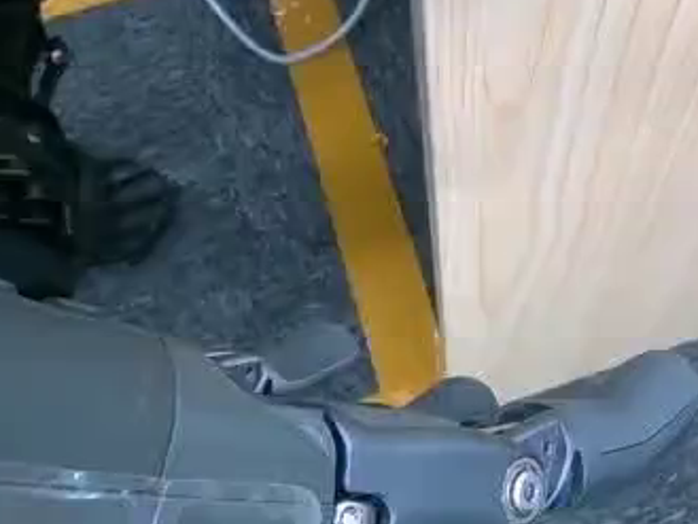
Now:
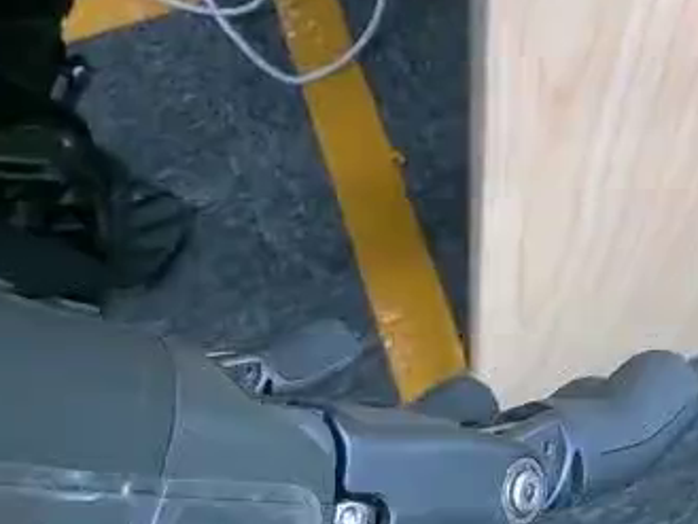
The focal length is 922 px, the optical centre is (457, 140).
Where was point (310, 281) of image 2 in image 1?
[293, 262]
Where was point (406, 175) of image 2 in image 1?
[389, 157]
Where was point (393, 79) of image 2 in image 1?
[379, 60]
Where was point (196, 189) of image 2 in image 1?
[180, 168]
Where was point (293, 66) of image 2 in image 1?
[281, 45]
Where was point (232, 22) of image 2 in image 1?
out of view
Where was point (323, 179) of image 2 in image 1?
[307, 159]
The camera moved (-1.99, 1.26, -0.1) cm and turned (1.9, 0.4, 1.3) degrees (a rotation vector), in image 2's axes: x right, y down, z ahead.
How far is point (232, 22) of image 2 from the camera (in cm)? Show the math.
In image 1: out of view, so can't triangulate
Depth ≈ 88.6 cm
